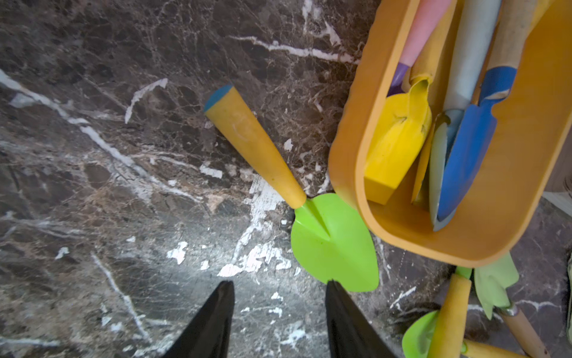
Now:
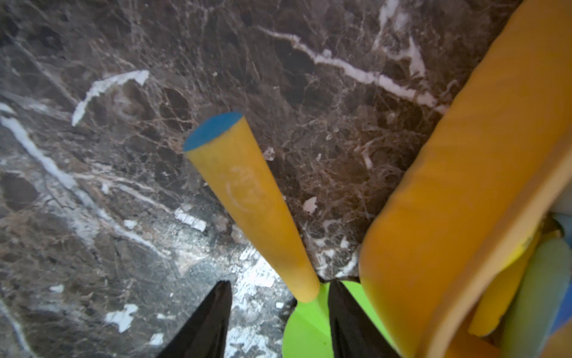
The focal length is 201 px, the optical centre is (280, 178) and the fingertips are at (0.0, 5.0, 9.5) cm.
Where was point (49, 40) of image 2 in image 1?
[104, 72]
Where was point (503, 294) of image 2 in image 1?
[423, 166]
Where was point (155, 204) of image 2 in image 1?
[186, 165]
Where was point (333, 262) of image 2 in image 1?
[313, 183]
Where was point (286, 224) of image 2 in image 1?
[273, 148]
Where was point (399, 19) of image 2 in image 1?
[315, 12]
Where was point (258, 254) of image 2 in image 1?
[261, 187]
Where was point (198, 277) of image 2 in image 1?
[224, 212]
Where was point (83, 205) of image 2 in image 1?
[140, 175]
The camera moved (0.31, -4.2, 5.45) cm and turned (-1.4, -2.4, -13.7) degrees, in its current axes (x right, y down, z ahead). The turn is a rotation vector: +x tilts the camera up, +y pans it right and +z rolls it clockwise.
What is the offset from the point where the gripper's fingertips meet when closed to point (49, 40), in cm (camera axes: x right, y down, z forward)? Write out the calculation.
In image 1: (104, 72)
Lens distortion: small
Without the rotation = (104, 72) rotated by (1.4, 2.4, 13.7) degrees = (145, 32)
Shift in x = 145 - 49 = 96 px
Pixels from centre = 145 - 280 = -135 px
Depth = (focal length · move right - pixels from centre · move ahead) / shift = (201 · 0.31 - (-135) · 5.45) / 96 = (62.31 - (-735.75)) / 96 = 798.06 / 96 = 8.3 cm
Right of the camera ≈ -9.6 cm
Down from the camera ≈ -5.4 cm
Offset = (right, down, depth) - fingertips = (-9.6, -5.4, 8.3) - (0.0, 5.0, 9.5) = (-9.6, -10.4, -1.2) cm
Between the fingers? no
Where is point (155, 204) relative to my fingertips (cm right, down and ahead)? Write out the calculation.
In image 1: (186, 165)
Lens distortion: small
Without the rotation = (186, 165) rotated by (1.4, 2.4, 13.7) degrees = (202, 140)
Shift in y = 140 - 204 = -64 px
Pixels from centre = 140 - 178 = -38 px
Depth = (focal length · move down - pixels from centre · move ahead) / shift = (201 · (-4.2) - (-38) · 5.45) / (-64) = (-844.2 - (-207.1)) / (-64) = -637.1 / (-64) = 10.0 cm
Right of the camera = (x - centre x) · depth / focal length = (155 - 280) · 10.0 / 201 = -6.2 cm
Down from the camera = (y - centre y) · depth / focal length = (204 - 178) · 10.0 / 201 = 1.3 cm
Offset = (right, down, depth) - fingertips = (-6.2, 1.3, 10.0) - (0.0, 5.0, 9.5) = (-6.2, -3.7, 0.5) cm
Between the fingers? no
